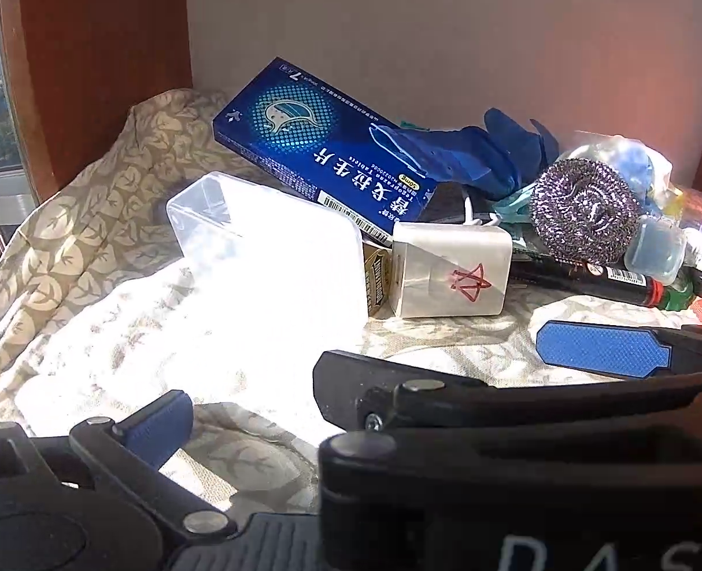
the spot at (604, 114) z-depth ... 287 mm
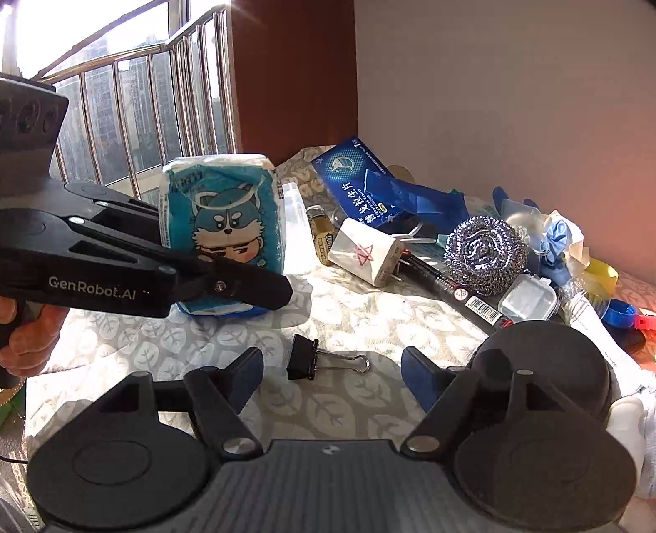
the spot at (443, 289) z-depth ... 195 mm
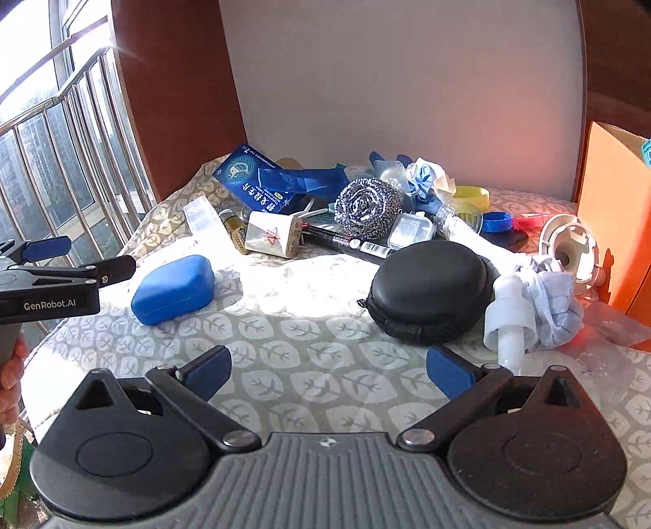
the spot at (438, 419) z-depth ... 64 mm
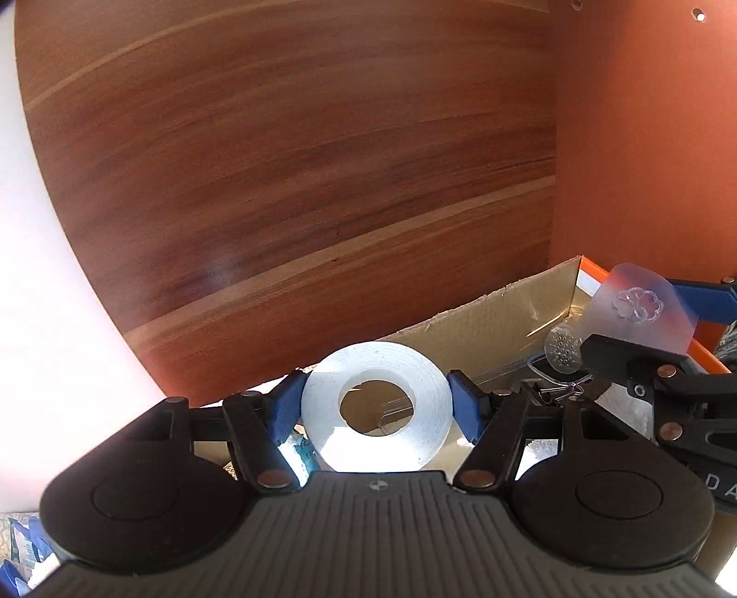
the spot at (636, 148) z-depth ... 168 mm
